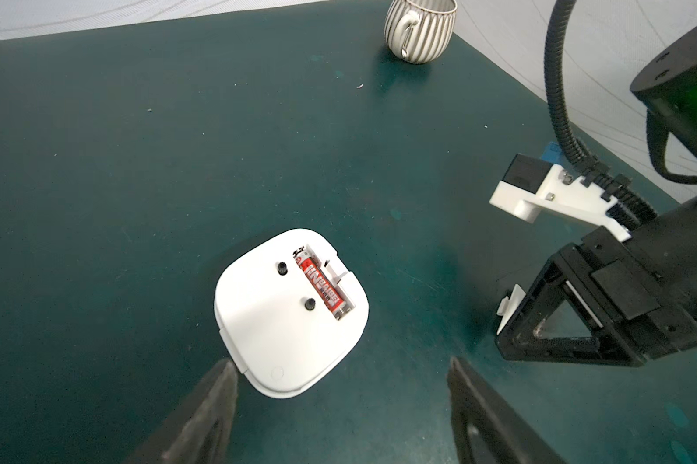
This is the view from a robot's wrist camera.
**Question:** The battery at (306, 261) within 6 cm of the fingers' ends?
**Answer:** no

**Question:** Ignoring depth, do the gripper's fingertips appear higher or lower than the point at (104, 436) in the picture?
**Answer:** higher

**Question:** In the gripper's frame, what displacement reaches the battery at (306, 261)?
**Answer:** 2.5 cm left / 3.2 cm down / 10.8 cm forward

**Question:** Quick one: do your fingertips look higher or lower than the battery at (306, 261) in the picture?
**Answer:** lower

